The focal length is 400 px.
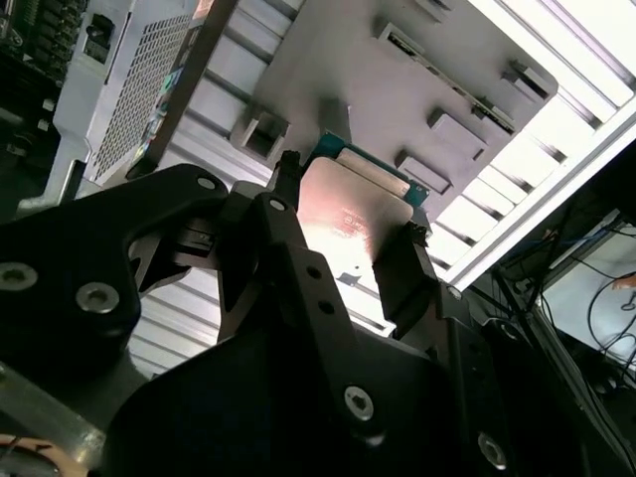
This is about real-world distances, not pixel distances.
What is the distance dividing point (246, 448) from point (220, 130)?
0.347 meters

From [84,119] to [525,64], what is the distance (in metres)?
0.326

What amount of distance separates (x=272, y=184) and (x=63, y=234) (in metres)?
0.069

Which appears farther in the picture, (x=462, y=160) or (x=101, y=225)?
(x=462, y=160)

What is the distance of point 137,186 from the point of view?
0.304 ft

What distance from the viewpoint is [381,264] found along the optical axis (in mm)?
151

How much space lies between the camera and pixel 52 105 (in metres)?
0.319

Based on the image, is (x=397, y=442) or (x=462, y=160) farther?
(x=462, y=160)

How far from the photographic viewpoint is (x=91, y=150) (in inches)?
8.49

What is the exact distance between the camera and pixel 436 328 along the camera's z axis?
10.2 centimetres

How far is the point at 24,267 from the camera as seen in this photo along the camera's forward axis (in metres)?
0.062

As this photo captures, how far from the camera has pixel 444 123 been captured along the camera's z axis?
13.44 inches

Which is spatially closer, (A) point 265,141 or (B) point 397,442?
(B) point 397,442

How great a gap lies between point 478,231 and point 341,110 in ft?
0.677

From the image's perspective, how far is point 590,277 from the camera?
1.343m

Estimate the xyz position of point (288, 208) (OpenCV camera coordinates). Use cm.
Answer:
(-0.8, -0.8, 11.0)

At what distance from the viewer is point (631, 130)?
358 millimetres

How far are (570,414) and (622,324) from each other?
1.795 meters

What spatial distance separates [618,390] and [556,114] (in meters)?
1.968

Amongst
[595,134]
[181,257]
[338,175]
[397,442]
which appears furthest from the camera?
[595,134]

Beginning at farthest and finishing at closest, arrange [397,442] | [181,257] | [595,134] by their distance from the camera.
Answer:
[595,134] → [181,257] → [397,442]

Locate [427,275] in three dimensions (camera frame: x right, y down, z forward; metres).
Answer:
(0.035, 0.012, 0.125)

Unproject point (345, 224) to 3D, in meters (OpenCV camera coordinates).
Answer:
(0.011, -0.005, 0.144)
